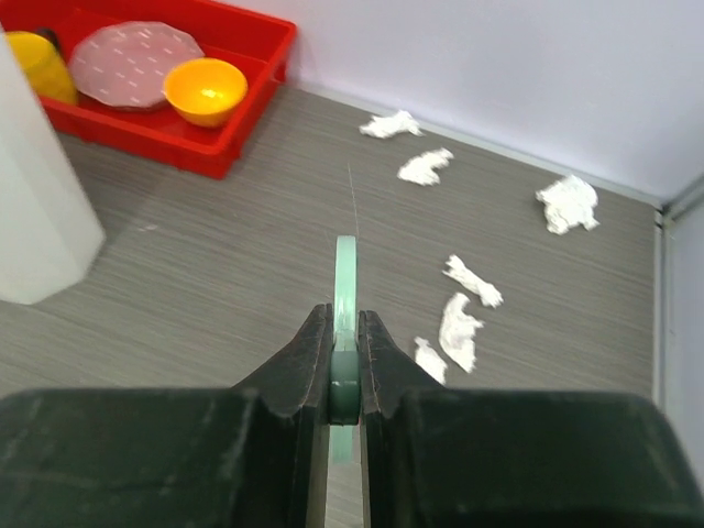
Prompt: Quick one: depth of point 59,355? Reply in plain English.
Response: I'd say 47.9 cm.

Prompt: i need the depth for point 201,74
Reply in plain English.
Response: I'd say 63.2 cm.

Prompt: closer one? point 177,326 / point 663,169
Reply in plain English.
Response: Point 177,326 is closer.

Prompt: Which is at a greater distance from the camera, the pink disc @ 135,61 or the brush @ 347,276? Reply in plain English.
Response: The pink disc is the more distant one.

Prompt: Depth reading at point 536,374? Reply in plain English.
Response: Its depth is about 51.7 cm.

